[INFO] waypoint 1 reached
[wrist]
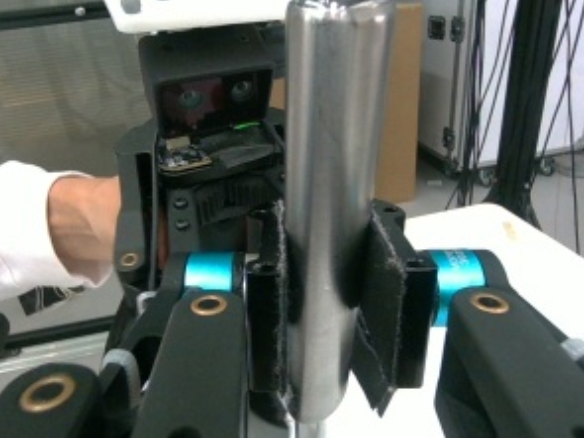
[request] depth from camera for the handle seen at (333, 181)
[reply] 8.2 centimetres
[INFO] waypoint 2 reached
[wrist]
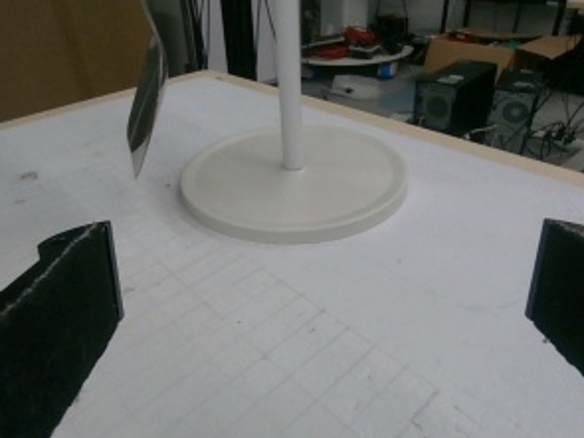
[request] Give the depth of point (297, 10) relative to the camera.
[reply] 33.0 centimetres
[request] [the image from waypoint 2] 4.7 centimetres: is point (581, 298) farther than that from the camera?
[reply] yes
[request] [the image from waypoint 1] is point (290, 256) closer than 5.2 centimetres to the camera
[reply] no
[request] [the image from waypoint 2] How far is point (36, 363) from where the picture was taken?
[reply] 5.9 centimetres
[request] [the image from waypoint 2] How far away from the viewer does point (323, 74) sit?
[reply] 297.3 centimetres
